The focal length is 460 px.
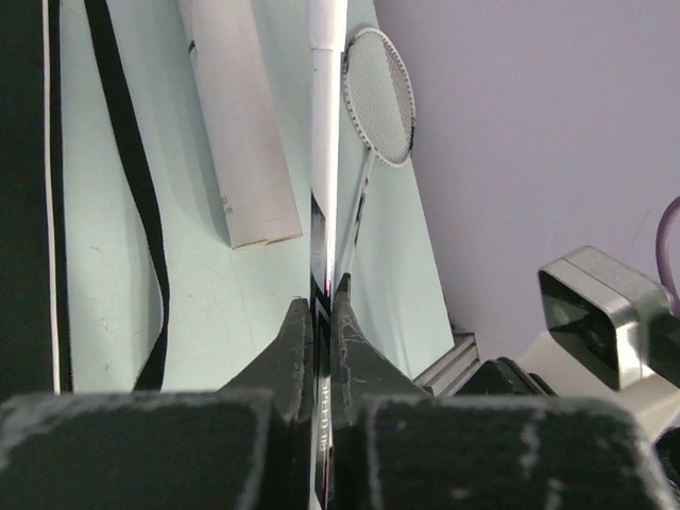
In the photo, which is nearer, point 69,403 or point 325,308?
point 69,403

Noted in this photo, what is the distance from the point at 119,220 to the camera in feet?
1.106

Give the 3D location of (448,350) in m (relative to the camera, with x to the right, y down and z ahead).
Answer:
(0.179, 0.157, 0.754)

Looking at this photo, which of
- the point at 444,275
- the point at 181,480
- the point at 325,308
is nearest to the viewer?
the point at 181,480

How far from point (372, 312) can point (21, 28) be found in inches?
17.63

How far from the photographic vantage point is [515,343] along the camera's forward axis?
0.796 metres

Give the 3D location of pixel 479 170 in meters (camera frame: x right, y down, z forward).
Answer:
(0.238, -0.144, 0.782)

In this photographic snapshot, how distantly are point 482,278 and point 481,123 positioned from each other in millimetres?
266

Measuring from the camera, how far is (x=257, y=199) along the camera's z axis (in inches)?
15.17

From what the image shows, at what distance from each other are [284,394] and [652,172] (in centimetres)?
74.5

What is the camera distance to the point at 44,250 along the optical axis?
0.281 meters

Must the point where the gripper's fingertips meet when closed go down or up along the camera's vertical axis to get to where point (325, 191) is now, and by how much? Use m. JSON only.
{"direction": "up", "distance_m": 0.034}

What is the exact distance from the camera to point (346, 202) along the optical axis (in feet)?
1.928

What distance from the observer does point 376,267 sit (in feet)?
2.020

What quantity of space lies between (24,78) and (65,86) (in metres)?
0.033

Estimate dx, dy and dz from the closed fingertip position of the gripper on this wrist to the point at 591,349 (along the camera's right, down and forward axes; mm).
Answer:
(102, 18, 28)

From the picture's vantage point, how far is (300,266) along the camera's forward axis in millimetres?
494

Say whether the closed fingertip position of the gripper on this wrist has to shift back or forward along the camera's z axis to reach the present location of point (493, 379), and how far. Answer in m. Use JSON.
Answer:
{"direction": "forward", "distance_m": 0.042}

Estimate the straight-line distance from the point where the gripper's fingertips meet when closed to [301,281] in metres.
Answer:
0.342

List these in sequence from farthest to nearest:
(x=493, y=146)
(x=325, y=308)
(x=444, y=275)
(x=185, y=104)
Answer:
(x=444, y=275), (x=493, y=146), (x=185, y=104), (x=325, y=308)

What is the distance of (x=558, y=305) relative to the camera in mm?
184

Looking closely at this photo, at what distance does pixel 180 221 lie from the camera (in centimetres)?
38.1

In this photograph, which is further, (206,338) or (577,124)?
(577,124)

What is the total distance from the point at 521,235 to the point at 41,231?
685mm

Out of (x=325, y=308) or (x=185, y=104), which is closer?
(x=325, y=308)

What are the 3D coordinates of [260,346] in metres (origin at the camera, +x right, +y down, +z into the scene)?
(-0.074, 0.086, 0.427)

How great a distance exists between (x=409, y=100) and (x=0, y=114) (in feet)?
2.132
